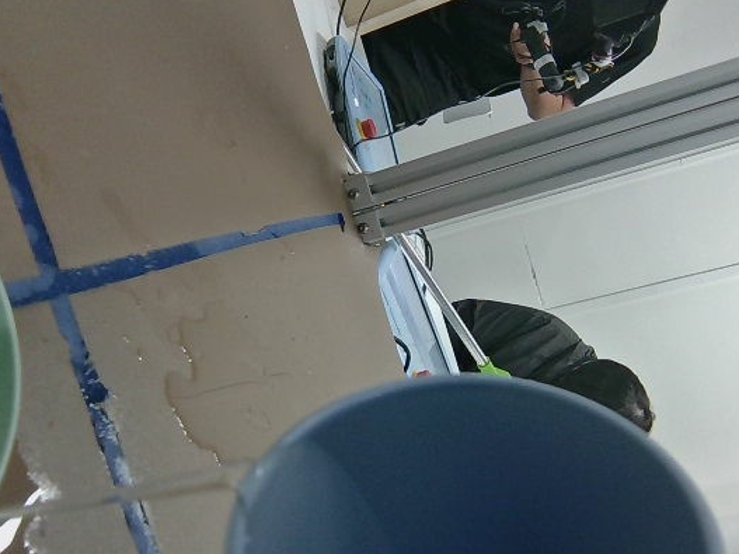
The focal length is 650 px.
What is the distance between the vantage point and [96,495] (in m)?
0.25

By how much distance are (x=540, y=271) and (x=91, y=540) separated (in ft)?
7.78

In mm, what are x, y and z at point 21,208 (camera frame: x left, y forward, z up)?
(132, 253, 26)

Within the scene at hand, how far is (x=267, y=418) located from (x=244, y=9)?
0.32 metres

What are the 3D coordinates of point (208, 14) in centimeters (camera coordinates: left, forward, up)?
(10.9, 44.7, 17.8)

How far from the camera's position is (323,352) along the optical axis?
0.48 meters

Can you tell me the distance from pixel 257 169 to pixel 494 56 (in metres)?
1.23

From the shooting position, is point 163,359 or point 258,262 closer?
point 163,359

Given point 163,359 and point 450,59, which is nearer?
point 163,359

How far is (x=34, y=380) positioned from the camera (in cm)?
23.8

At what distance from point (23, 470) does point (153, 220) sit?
5.55 inches

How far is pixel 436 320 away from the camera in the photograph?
1.16m

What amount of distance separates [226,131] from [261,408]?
0.18 meters

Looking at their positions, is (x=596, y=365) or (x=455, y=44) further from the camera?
(x=455, y=44)

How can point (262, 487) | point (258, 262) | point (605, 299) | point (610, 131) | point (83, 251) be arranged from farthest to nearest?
point (605, 299) → point (610, 131) → point (258, 262) → point (83, 251) → point (262, 487)

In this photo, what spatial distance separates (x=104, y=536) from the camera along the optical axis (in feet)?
0.81

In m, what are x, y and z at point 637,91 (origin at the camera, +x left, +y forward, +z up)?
(-0.222, 0.531, 0.154)

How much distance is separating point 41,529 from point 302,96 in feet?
1.43

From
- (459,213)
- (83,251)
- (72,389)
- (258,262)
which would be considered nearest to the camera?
(72,389)

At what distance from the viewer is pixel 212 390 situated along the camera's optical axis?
0.34 m

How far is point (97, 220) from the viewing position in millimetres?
291

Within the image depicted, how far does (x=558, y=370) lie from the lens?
1.47 meters

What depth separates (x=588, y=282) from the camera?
2442mm
